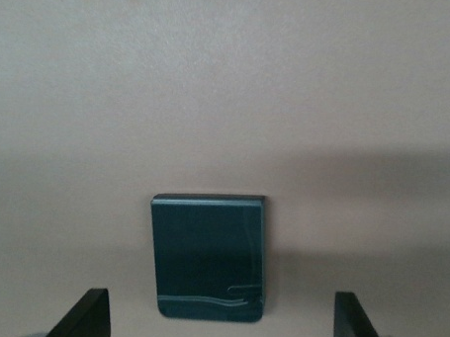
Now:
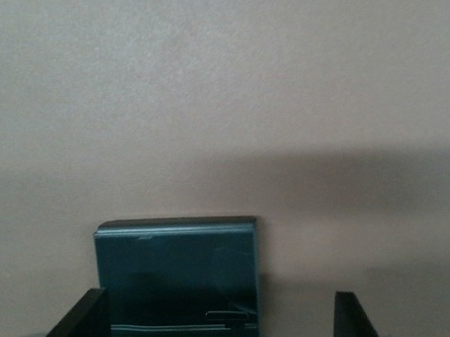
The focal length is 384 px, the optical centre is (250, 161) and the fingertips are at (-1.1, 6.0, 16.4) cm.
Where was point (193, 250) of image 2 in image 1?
[217, 218]
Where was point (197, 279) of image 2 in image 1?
[219, 239]
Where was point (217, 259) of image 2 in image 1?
[234, 225]
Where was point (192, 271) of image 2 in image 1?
[216, 233]
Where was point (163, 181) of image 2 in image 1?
[195, 165]
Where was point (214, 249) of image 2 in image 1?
[230, 219]
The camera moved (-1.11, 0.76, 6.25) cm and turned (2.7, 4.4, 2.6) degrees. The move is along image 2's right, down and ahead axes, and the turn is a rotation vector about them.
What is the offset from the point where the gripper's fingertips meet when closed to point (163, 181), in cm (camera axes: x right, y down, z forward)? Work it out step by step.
In image 1: (195, 165)
Lens distortion: small
Corrected for the turn = (195, 165) rotated by (-2.7, -4.4, -2.6) degrees = (165, 187)
Disparity in y = 187 - 181 = 6 px, too small to triangulate
Depth by eye: about 17.8 cm
Right of the camera = (x - centre x) * depth / focal length = (163 - 250) * 17.8 / 384 = -4.0 cm
Down from the camera = (y - centre y) * depth / focal length = (181 - 161) * 17.8 / 384 = 0.9 cm
Offset = (right, down, depth) - fingertips = (-4.0, 0.9, 17.8) - (-1.1, 6.0, 16.4) = (-2.9, -5.1, 1.4) cm
Between the fingers? no
